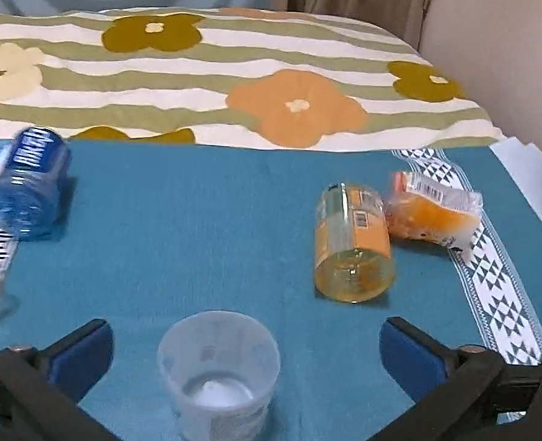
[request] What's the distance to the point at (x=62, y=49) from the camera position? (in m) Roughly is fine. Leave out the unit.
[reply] 0.98
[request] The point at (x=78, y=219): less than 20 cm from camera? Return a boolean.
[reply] False
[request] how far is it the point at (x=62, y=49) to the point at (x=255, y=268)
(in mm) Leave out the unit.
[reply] 917
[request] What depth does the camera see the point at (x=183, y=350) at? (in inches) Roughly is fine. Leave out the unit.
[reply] 10
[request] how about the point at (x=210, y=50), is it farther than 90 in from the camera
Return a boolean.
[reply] False
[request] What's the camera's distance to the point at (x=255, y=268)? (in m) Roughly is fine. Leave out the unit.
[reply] 0.37
